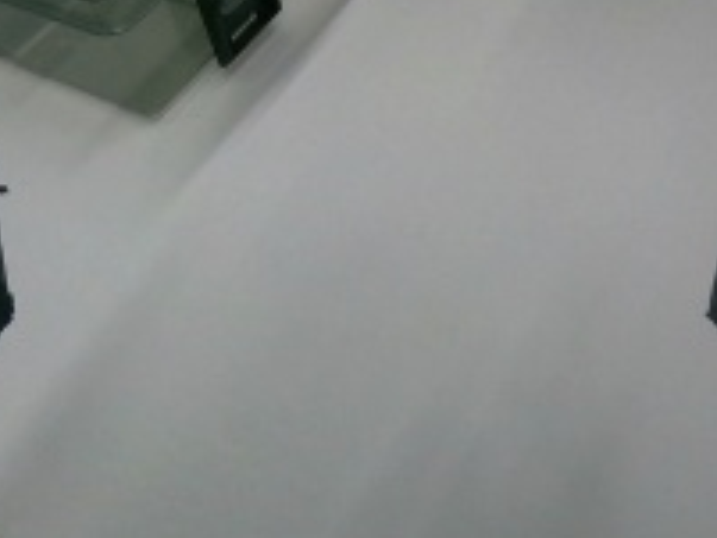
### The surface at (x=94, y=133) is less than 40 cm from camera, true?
yes

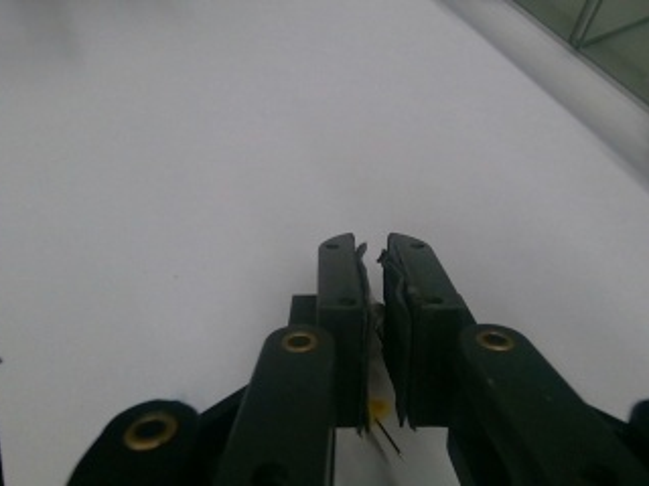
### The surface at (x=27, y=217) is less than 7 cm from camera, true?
no

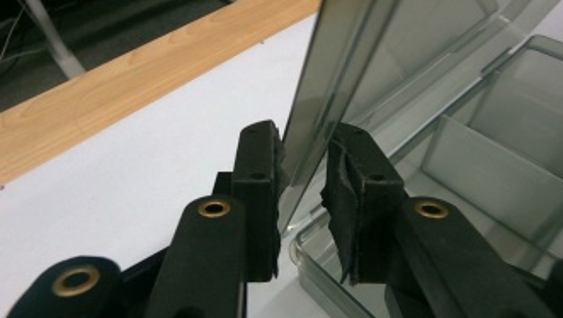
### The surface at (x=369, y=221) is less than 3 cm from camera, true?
no

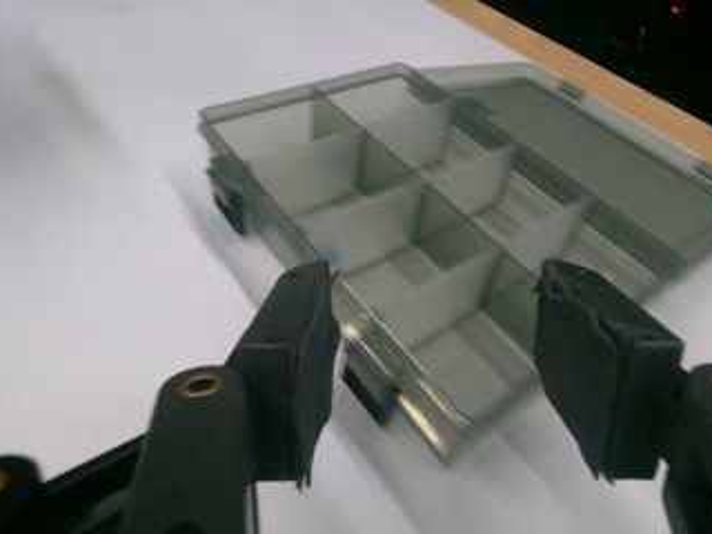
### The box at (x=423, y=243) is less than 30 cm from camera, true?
yes

